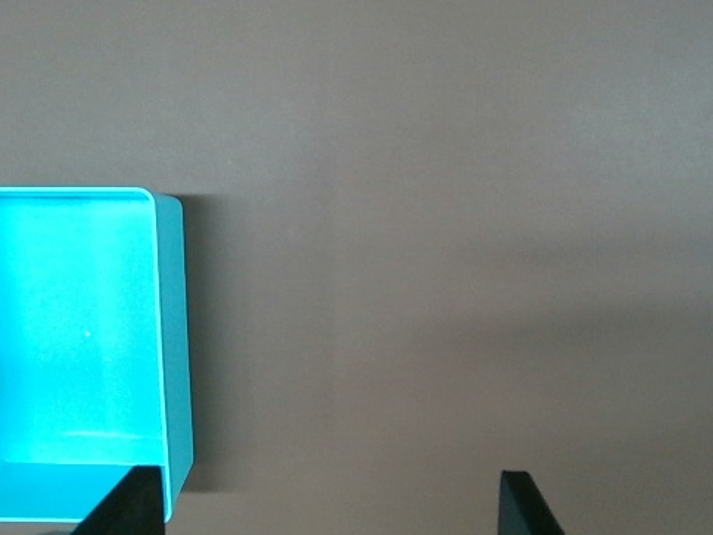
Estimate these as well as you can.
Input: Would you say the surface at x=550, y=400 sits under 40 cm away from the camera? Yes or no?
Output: no
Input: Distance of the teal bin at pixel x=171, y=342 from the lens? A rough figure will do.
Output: 56 cm
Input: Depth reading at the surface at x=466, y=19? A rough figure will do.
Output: 57 cm
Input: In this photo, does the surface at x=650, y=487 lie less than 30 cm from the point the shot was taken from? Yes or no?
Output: no
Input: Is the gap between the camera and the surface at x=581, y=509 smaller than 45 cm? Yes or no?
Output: no
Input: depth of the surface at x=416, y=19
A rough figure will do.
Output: 57 cm
